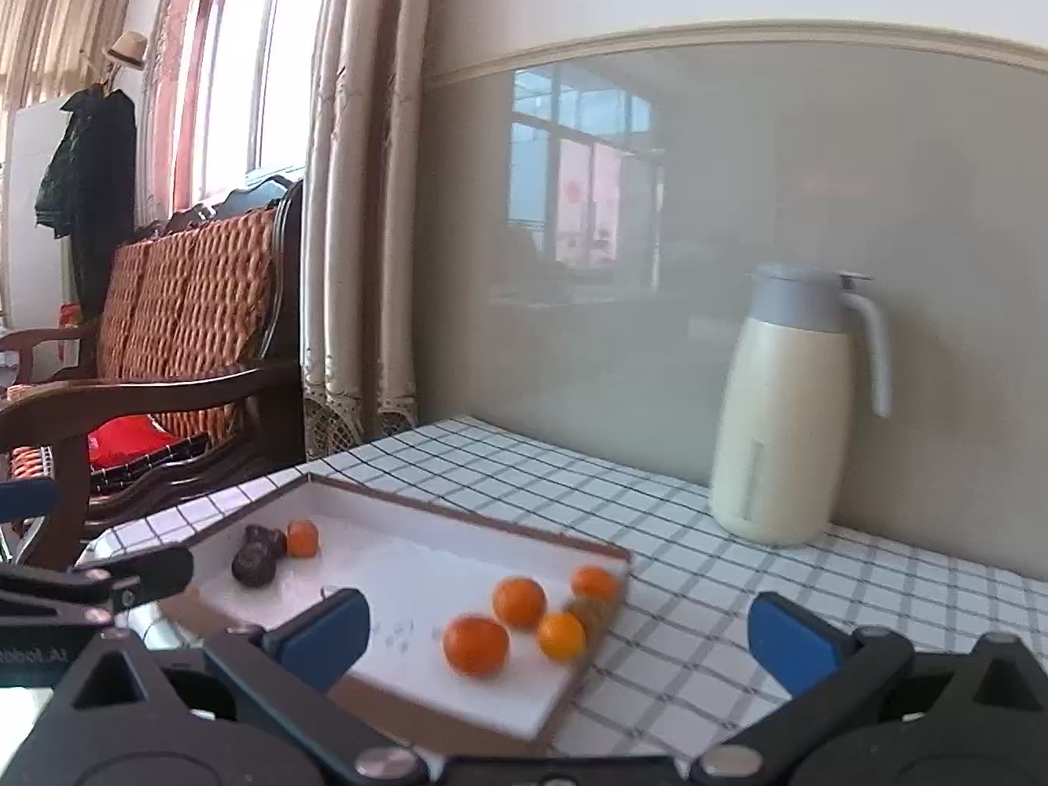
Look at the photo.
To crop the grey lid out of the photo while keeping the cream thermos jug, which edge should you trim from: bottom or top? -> top
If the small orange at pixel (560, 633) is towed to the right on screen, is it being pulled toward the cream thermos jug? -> yes
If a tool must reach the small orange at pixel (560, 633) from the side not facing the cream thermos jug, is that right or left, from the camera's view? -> left
